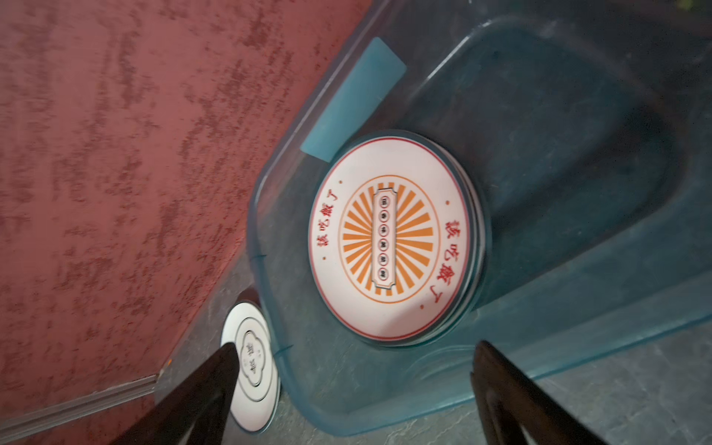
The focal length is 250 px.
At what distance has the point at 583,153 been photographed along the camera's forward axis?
6.91 inches

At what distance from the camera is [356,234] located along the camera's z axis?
26.1 cm

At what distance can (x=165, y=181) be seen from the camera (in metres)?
0.336

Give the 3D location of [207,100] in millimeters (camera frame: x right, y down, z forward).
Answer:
(-167, -127, 291)

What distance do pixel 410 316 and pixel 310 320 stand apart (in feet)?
0.576

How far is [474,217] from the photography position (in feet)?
0.586

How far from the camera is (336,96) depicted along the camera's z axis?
0.237m

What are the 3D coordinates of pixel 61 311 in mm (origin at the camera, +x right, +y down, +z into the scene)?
(-473, 146, 405)

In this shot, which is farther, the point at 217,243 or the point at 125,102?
the point at 217,243

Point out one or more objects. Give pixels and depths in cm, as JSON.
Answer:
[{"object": "top orange-sunburst white plate", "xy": [389, 243], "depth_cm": 23.4}]

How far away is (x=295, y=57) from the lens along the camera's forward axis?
1.005ft

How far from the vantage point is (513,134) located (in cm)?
20.4

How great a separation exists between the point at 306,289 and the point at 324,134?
200 mm

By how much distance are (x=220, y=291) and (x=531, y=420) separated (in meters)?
0.563

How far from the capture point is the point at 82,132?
25.4 cm

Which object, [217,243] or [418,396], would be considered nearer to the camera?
[418,396]

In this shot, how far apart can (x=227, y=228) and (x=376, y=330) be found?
353 millimetres

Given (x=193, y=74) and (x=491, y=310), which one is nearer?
(x=491, y=310)
